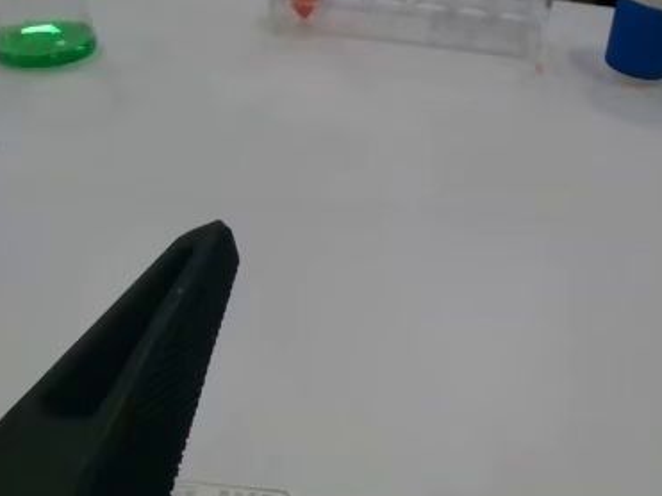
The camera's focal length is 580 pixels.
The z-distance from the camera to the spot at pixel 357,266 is 31 centimeters.
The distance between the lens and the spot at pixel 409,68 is 48 centimeters.
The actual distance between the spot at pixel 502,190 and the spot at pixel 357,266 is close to 12 centimeters.
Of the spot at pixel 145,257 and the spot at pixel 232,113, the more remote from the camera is the spot at pixel 232,113.
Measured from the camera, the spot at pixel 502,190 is 36 centimeters away.
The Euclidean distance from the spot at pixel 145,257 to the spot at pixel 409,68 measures 28 centimeters.
